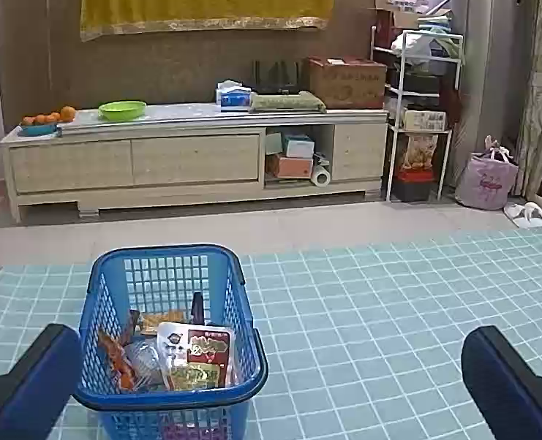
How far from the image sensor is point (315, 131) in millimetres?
1952

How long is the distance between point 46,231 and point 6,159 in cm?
33.7

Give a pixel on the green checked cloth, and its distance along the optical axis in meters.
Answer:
(408, 362), 0.547 meters

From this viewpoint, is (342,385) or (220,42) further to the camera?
(220,42)

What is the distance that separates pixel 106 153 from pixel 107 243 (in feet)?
1.170

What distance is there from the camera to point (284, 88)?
6.516 feet

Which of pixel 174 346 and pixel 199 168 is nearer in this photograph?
pixel 174 346

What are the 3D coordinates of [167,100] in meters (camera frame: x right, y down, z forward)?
(-0.477, -0.548, 1.989)

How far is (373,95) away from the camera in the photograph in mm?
1921

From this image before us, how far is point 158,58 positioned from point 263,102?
545 millimetres

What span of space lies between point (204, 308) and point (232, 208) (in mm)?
1336

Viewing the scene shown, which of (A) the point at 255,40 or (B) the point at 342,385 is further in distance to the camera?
(A) the point at 255,40

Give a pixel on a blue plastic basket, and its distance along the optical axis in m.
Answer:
(109, 301), 0.517 m

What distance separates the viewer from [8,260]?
145.2 cm

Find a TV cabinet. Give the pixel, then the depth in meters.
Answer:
[188,157], 1.779 meters

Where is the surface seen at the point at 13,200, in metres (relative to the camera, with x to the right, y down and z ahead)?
(-1.076, -0.068, 1.663)

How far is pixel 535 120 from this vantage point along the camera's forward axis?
1.936m

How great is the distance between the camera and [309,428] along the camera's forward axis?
45.3 cm

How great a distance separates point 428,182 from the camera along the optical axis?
79.63 inches

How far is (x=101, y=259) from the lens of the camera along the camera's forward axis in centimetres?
52.1
